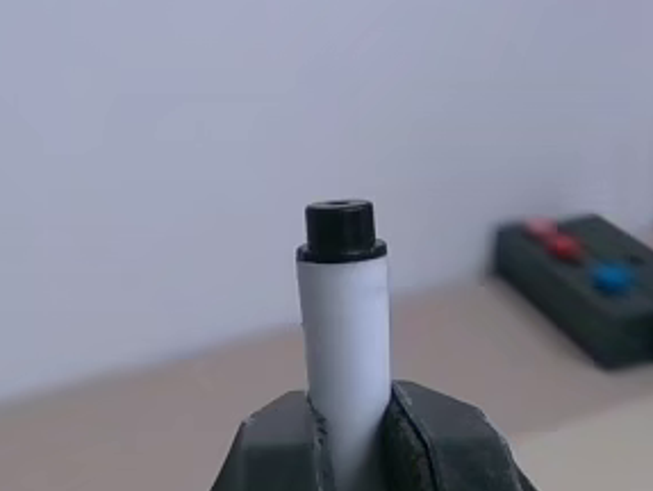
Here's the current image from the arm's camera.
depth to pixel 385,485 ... 0.091 metres.
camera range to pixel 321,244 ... 0.092 metres.
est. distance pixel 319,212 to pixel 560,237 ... 0.581 metres.
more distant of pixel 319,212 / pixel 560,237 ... Pixel 560,237.
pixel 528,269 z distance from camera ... 0.650 metres.
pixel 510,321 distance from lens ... 0.637 metres.
